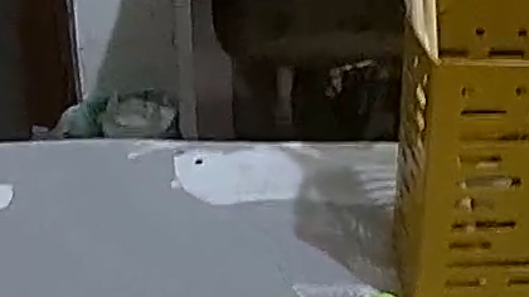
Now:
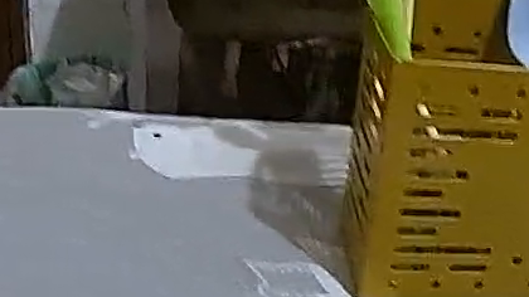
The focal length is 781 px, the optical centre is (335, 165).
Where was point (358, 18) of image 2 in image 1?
[403, 32]
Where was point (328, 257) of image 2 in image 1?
[380, 277]
